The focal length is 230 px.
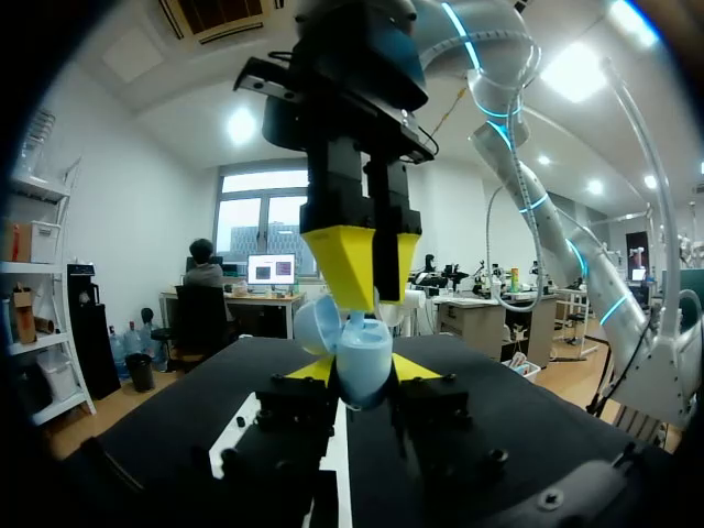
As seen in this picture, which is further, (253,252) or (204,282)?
(253,252)

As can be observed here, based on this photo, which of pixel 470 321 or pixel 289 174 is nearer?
pixel 470 321

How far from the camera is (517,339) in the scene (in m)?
1.428

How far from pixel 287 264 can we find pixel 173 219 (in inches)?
68.18

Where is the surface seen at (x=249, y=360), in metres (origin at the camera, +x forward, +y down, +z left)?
(0.475, 0.218, 0.270)

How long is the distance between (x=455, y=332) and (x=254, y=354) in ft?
4.471

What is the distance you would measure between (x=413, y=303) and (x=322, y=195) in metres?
1.110

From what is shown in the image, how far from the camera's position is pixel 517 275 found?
4.898 ft

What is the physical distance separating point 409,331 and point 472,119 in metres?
2.129

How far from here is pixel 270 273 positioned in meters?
2.333

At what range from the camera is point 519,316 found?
1.542 metres

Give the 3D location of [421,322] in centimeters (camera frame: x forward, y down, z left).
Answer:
(234.1, 56.8, -62.6)

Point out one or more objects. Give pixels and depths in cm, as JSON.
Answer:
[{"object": "case", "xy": [361, 359], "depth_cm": 8.9}]

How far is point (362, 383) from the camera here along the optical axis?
0.090m

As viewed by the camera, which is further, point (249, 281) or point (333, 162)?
point (249, 281)

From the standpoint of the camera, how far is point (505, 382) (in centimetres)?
33.2

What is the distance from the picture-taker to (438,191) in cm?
285.7

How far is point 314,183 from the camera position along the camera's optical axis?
0.086 meters
